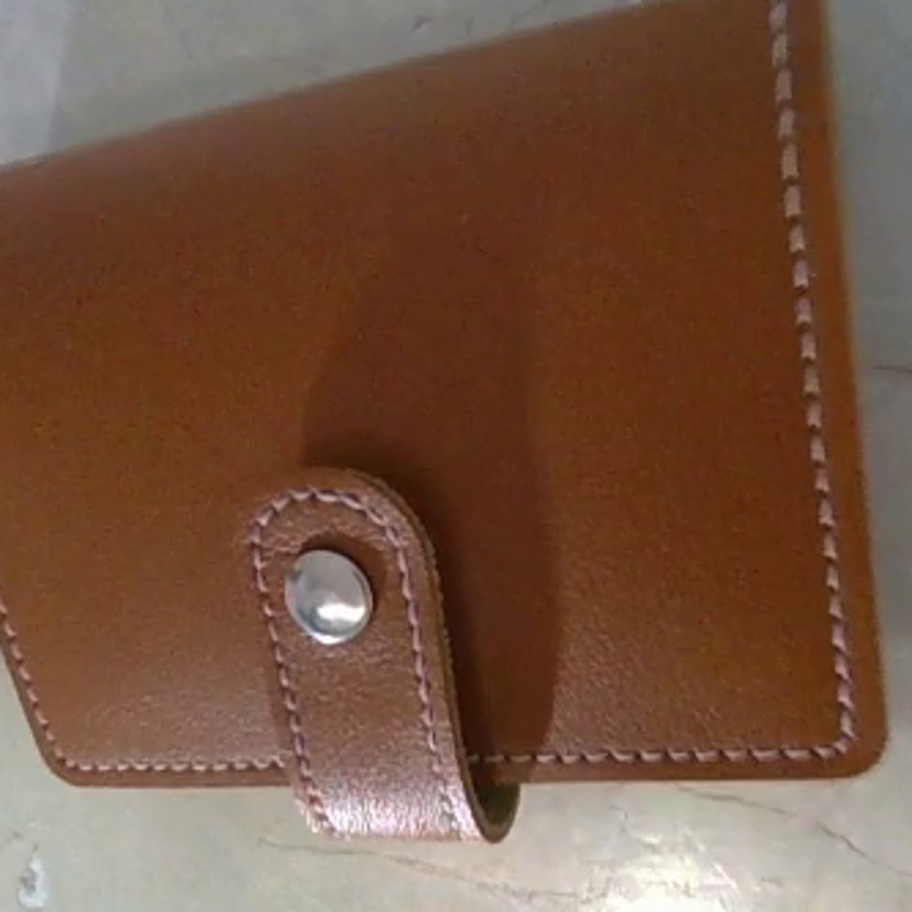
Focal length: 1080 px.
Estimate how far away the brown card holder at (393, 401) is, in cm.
11.3
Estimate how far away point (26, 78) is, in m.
0.13
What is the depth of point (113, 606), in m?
0.12
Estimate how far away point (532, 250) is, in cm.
9.6
